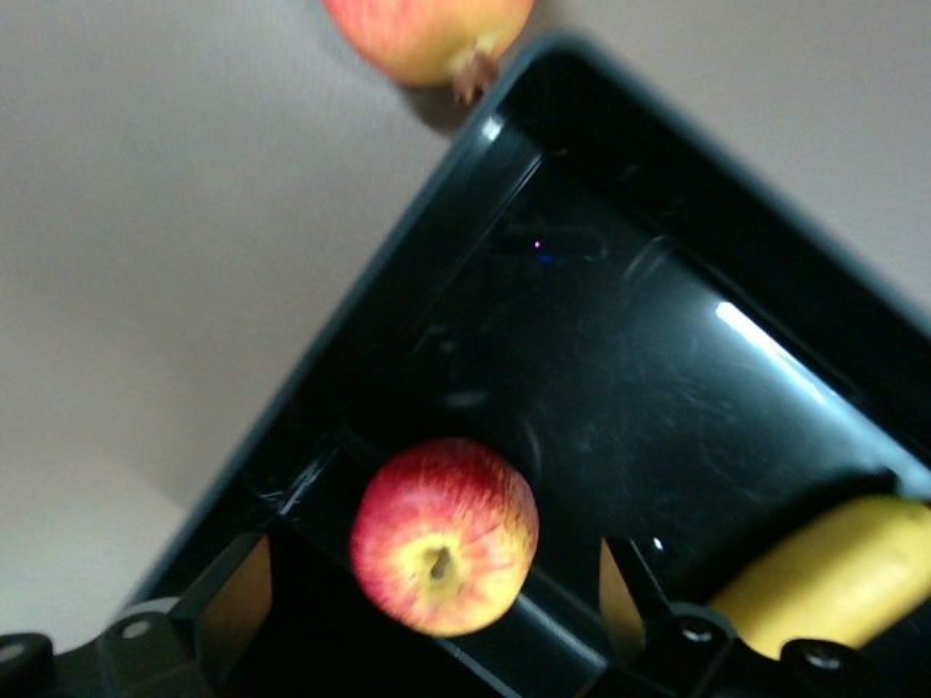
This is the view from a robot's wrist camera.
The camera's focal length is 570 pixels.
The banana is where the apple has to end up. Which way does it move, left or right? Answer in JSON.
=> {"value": "right"}
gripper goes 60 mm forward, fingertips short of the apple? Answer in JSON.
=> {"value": false}
